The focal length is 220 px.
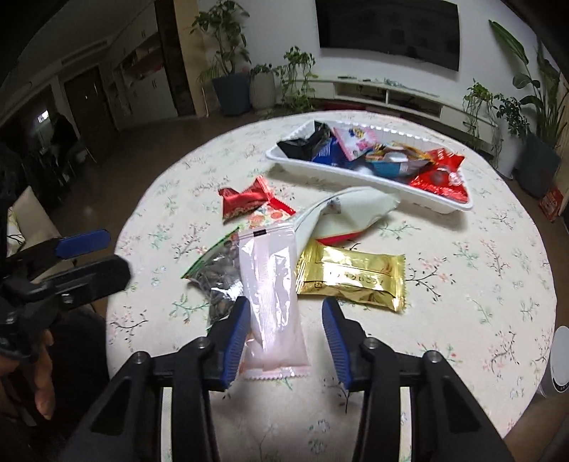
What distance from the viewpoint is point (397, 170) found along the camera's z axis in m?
0.234

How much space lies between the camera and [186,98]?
2.306 metres

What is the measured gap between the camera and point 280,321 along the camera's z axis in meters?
0.135

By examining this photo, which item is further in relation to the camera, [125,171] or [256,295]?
[125,171]

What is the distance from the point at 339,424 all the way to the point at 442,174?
27.6 cm

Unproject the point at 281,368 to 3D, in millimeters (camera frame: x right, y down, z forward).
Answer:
(-2, 81, 129)

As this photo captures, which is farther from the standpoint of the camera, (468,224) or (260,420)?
(468,224)

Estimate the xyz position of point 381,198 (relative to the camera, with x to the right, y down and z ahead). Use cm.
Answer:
(9.5, -4.7, 19.7)

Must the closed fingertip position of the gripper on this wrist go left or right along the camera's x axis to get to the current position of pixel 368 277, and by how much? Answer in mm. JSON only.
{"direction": "right", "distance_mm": 63}

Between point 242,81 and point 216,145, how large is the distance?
7.090 feet

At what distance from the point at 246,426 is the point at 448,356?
157mm

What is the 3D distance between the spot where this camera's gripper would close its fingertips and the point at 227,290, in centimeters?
4.8

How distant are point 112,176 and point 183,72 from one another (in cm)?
162.4

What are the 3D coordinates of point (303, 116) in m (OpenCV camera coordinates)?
(0.049, -0.337, 0.494)

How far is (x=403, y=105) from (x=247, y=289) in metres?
2.225

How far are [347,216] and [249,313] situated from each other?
0.122 meters

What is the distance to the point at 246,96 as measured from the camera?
2018 millimetres

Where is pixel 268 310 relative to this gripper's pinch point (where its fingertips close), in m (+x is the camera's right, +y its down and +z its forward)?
(-0.012, 0.005, 0.007)

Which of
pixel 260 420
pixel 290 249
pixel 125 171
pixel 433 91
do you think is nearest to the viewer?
pixel 260 420

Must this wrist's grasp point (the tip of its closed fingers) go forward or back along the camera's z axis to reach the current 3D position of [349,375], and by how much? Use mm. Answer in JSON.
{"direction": "back", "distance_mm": 69}

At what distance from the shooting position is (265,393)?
0.122m

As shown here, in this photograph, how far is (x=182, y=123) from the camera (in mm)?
2491

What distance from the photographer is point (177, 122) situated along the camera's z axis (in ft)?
8.549

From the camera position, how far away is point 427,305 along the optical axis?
0.152 meters

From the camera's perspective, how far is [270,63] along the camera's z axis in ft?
5.698

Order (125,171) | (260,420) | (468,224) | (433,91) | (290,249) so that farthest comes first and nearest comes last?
(125,171), (433,91), (468,224), (290,249), (260,420)

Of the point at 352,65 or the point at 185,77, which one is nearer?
the point at 352,65
